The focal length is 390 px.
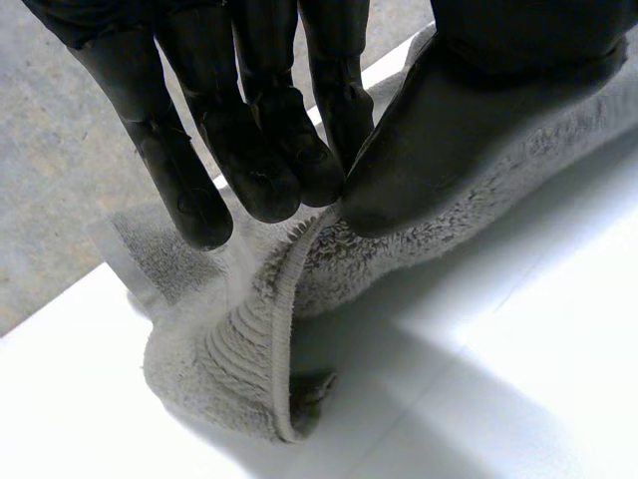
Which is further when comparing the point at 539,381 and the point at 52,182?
the point at 52,182

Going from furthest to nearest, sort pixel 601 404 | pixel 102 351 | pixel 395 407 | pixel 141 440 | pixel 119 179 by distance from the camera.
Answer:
pixel 119 179
pixel 102 351
pixel 141 440
pixel 395 407
pixel 601 404

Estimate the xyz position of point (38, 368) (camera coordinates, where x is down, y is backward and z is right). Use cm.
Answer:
(13.9, -42.7, -31.0)

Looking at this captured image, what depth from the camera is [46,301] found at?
0.545m

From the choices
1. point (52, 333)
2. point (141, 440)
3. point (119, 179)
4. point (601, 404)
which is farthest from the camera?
point (119, 179)

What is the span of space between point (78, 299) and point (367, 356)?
16.97 inches

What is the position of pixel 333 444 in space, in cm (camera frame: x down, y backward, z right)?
(11.9, -23.1, 0.8)

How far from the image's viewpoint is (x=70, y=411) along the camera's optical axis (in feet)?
1.148

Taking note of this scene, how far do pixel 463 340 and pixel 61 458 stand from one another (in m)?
0.325

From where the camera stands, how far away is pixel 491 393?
0.721 ft

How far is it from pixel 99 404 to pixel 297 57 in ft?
1.891

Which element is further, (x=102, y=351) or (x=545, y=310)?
(x=102, y=351)

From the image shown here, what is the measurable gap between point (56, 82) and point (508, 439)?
0.616 meters

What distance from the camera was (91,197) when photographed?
0.548m

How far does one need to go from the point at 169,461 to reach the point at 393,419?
161 mm

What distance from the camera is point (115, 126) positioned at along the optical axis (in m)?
0.546

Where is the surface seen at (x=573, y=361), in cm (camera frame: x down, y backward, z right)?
(6.6, -21.6, 14.1)

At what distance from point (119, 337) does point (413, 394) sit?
1.043 feet

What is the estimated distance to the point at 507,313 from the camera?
25.2 centimetres

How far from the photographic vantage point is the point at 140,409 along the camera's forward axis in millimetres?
317

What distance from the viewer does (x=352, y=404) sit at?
24.5cm

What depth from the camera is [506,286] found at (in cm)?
26.6

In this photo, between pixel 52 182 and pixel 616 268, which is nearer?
pixel 616 268
